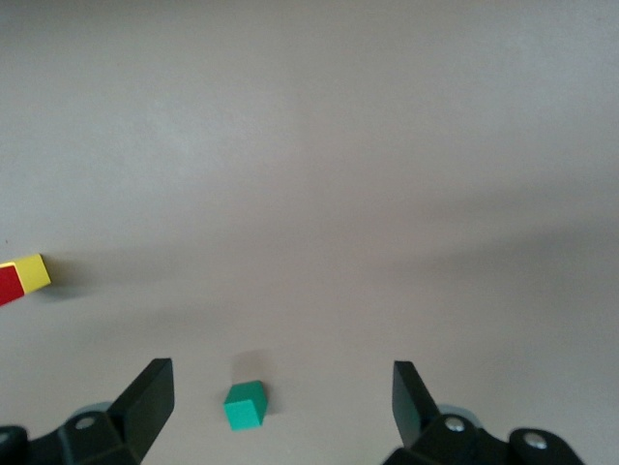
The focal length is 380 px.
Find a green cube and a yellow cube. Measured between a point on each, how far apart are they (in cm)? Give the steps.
Green cube: at (246, 404), depth ~ 55.8 cm
Yellow cube: at (34, 272), depth ~ 56.7 cm
Gap in the image plane ~ 38.1 cm
Depth gap = 56.7 - 55.8 = 0.9 cm
Straight-line distance = sqrt(gap in the image plane**2 + depth gap**2) = sqrt(38.1**2 + 0.9**2) = 38.1 cm
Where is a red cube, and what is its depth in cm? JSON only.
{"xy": [9, 284], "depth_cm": 52.5}
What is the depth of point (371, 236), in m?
0.535
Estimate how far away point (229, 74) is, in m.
0.504
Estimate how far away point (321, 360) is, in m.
0.583
